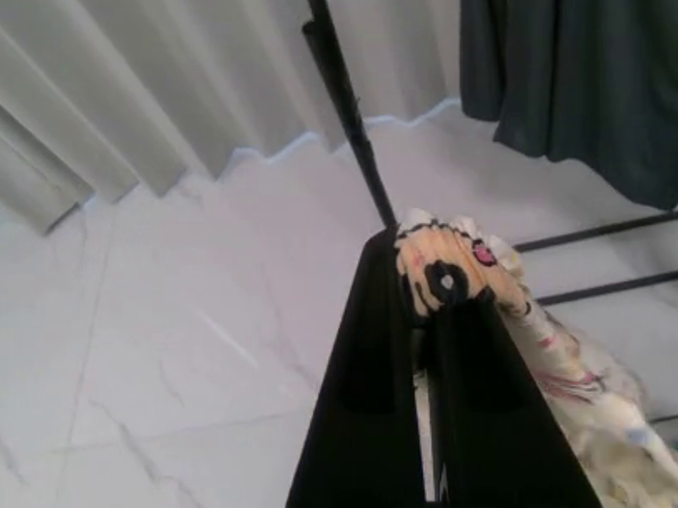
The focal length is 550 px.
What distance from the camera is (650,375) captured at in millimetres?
1001

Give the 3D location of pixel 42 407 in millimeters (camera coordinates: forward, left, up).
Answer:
(1340, 720, -374)

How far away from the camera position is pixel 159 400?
1264mm

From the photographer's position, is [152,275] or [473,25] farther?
[152,275]

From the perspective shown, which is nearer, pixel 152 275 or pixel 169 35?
pixel 169 35

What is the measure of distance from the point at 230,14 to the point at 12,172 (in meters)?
0.788

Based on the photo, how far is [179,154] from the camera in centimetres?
154.6

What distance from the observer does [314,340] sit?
1237 mm

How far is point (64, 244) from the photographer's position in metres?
1.616

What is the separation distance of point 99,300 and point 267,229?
1.608 ft

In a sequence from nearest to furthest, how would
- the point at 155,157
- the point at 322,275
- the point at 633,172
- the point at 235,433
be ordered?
the point at 633,172 < the point at 235,433 < the point at 322,275 < the point at 155,157

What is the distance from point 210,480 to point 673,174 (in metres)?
1.022

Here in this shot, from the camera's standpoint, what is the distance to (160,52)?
4.193 ft

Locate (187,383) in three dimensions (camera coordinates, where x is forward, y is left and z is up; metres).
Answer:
(1.265, 0.348, -0.301)

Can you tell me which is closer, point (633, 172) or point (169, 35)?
point (633, 172)

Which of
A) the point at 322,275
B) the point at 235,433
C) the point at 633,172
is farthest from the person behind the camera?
the point at 322,275

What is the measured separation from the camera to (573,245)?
1.180 meters

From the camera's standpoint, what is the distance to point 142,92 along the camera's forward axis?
1.337 m

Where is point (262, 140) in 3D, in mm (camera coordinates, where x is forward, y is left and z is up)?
(1531, 211, 316)

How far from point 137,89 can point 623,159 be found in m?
1.088

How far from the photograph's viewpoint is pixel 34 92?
1.309 metres

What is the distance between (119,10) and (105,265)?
2.230 feet

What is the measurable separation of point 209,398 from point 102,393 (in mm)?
285
